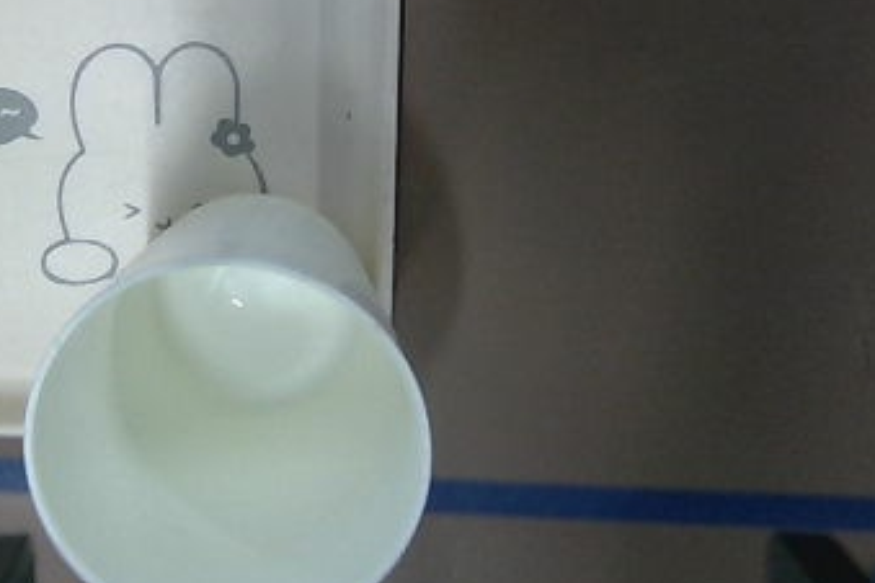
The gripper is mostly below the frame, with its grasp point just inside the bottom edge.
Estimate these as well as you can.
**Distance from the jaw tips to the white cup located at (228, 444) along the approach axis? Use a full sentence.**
The approach depth from the fingertips to the white cup located at (228, 444) is about 13.0 cm.

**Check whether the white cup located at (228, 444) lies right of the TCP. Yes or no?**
No.

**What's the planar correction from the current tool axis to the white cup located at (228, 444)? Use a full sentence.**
Move the gripper 3.6 cm to the left and 3.5 cm down.

